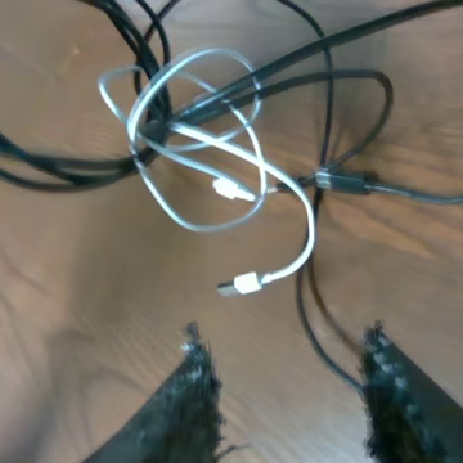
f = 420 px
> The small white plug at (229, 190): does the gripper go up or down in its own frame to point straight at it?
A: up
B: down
B
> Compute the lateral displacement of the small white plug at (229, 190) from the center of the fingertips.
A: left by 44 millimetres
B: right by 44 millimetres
A
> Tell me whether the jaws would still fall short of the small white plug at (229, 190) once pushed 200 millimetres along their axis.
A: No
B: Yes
B
